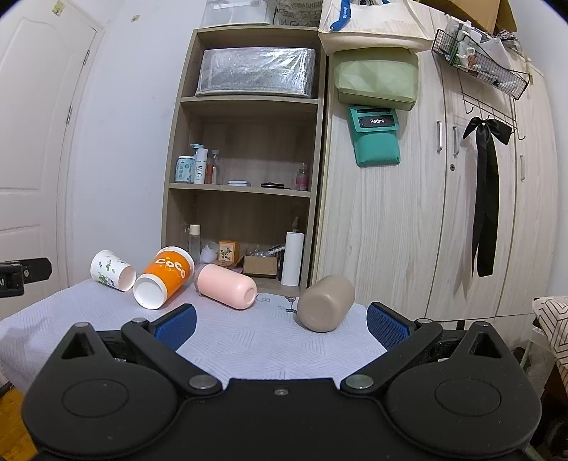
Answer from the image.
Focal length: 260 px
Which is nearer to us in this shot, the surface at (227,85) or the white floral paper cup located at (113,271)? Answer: the white floral paper cup located at (113,271)
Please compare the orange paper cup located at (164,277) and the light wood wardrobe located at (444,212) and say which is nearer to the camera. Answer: the orange paper cup
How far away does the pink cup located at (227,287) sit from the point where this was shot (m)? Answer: 0.445 m
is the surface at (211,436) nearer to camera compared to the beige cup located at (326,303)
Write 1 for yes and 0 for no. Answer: 1
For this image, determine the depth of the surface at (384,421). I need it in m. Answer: 0.043 m
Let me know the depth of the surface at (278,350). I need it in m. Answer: 0.329 m
